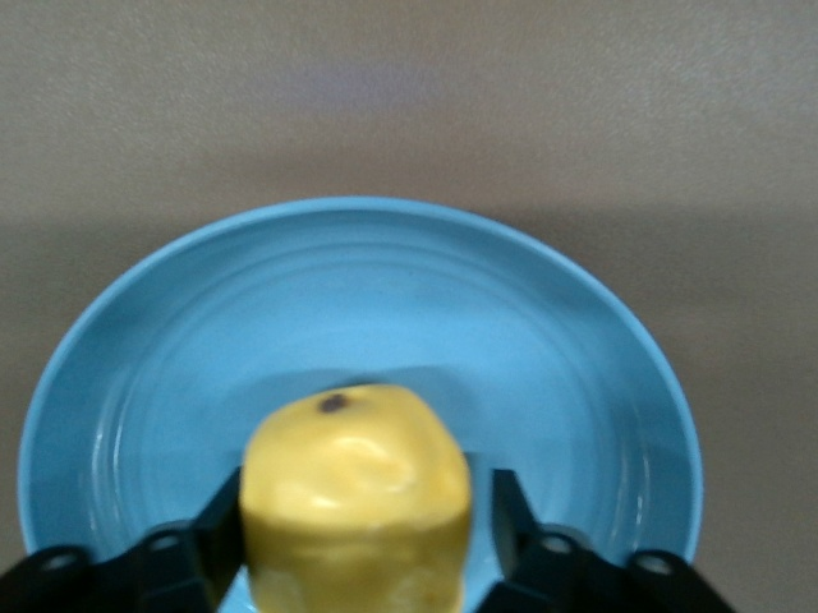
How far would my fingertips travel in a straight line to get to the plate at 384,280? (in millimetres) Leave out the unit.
70
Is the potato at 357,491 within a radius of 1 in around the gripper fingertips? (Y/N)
N
